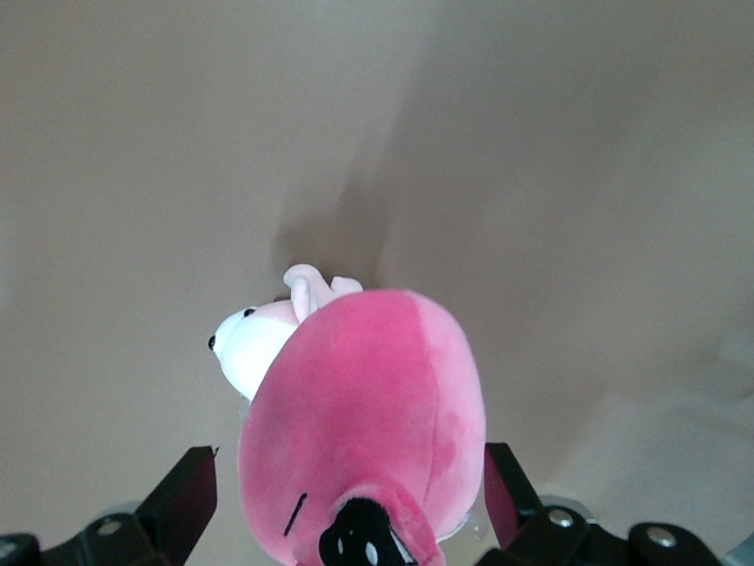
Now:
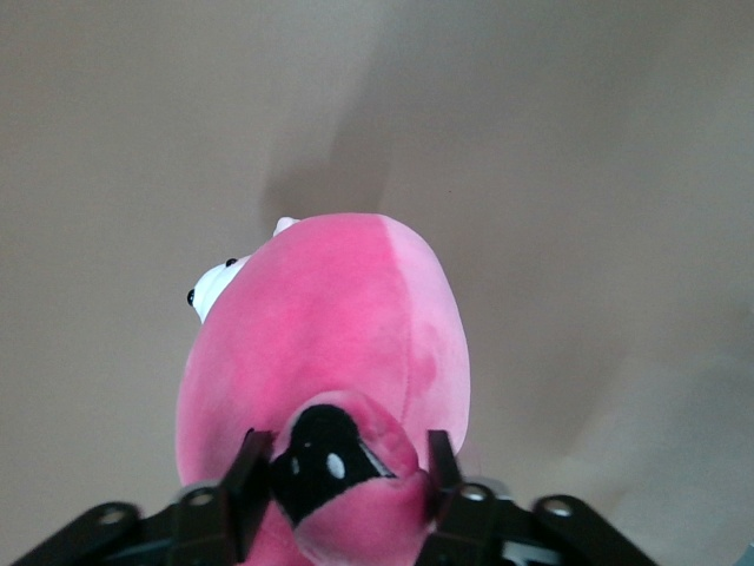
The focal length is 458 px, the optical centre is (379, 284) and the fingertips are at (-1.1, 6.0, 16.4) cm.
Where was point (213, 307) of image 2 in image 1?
[266, 381]
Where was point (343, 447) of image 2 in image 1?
[377, 538]
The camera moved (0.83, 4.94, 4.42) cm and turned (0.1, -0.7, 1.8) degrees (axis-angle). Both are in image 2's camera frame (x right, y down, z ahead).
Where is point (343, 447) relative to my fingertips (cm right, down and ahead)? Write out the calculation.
Match in image 1: (377, 538)
Lens distortion: small
Corrected for the turn = (377, 538) rotated by (-0.1, 0.7, -1.8) degrees = (391, 539)
Parallax in y = 539 - 447 = 92 px
Pixels from centre = 539 - 284 = 255 px
Depth = (focal length * move down - pixels from centre * move ahead) / parallax = (458 * 4.94 - 255 * 4.42) / 92 = (2262.52 - 1127.1) / 92 = 1135.42 / 92 = 12.3 cm
Right of the camera = (x - centre x) * depth / focal length = (343 - 379) * 12.3 / 458 = -1.0 cm
Down from the camera = (y - centre y) * depth / focal length = (447 - 284) * 12.3 / 458 = 4.4 cm
Offset = (right, down, depth) - fingertips = (-1.0, 4.4, 12.3) - (-1.1, 6.0, 16.4) = (0.1, -1.6, -4.1) cm
If I closed now, would that point be between the fingertips? no
